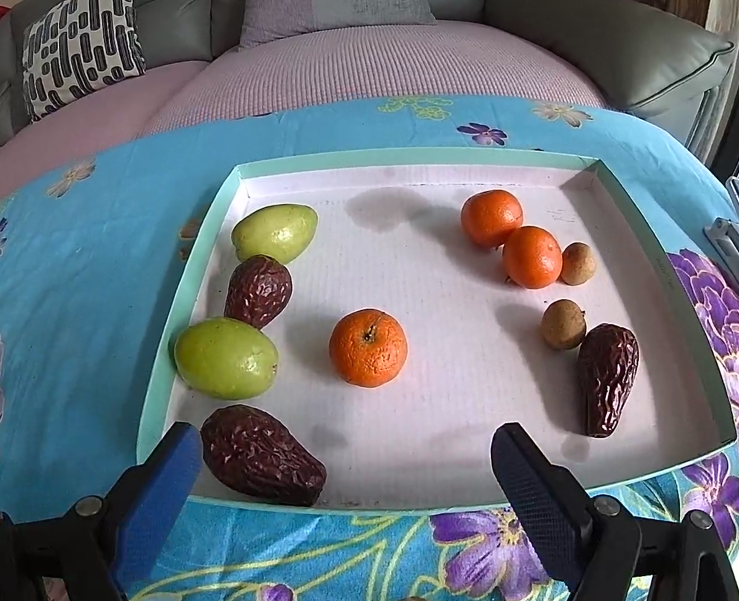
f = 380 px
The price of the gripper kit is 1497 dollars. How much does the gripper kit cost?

1497 dollars

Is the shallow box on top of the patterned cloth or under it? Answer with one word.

On

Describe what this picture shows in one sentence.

A gripper's two fingers reach toward a shallow white box with a pale green rim that holds orange citrus fruits, green fruits, wrinkled dark brown dates and small round brown fruits.

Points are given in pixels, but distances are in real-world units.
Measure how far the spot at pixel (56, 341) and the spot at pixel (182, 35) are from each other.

approx. 92.2cm

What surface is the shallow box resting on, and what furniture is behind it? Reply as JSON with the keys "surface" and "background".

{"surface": "table covered with a blue floral cloth", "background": "grey sofa with pink covers"}

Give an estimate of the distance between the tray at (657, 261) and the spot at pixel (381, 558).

approx. 23.3cm

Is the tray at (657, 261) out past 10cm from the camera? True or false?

true

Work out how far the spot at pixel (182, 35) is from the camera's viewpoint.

approx. 72.3cm

